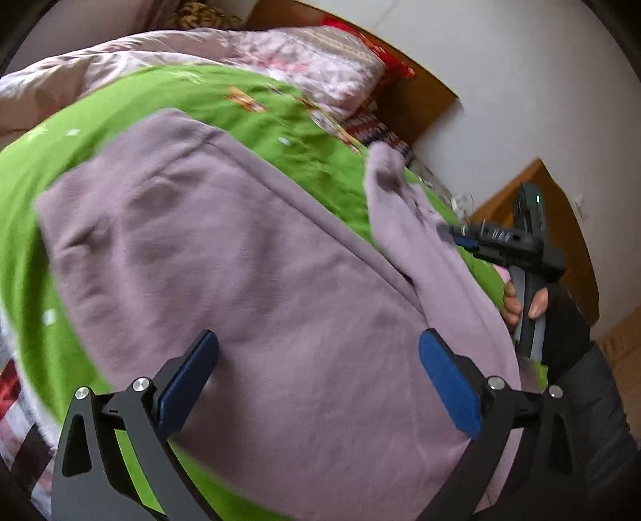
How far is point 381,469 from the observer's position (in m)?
0.119

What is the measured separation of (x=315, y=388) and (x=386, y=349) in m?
0.060

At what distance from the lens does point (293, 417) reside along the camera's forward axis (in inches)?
4.41

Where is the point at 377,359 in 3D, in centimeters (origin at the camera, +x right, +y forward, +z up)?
(3.9, 15.6, -6.4)

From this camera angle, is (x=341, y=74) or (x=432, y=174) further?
(x=432, y=174)

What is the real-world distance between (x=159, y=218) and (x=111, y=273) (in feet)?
0.136

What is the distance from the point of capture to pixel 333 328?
0.150 metres

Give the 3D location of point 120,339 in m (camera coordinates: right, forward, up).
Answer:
(-0.095, 0.086, -0.036)

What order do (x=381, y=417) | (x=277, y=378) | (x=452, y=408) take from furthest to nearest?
1. (x=381, y=417)
2. (x=277, y=378)
3. (x=452, y=408)

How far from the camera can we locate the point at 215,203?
0.138m

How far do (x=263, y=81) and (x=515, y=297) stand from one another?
436 mm

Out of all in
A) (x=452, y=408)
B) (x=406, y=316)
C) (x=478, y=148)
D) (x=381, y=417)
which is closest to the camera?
(x=452, y=408)

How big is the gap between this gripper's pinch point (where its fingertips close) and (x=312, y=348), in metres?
0.015

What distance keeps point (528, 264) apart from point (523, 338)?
0.088m

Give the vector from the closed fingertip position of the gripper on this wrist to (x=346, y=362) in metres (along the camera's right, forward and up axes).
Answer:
(0.017, 0.015, -0.026)

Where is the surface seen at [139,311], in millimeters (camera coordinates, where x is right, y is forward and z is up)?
(-88, 97, -23)

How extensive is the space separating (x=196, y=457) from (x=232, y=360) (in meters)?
0.056

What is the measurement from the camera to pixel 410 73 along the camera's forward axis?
1.026m

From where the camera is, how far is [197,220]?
12.9 cm

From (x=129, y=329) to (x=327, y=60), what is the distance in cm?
119.1

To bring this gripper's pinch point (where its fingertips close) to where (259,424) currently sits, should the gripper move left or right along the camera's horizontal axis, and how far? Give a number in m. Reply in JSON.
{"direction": "left", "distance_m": 0.029}

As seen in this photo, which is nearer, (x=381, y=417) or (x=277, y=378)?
(x=277, y=378)

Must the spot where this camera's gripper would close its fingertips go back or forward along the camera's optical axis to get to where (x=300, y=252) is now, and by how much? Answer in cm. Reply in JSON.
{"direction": "forward", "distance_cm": 2.8}

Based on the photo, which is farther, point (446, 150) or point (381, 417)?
point (446, 150)

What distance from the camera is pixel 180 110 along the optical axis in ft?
0.533

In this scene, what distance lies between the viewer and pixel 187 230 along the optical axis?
4.89 inches

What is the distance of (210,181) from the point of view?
14.1cm
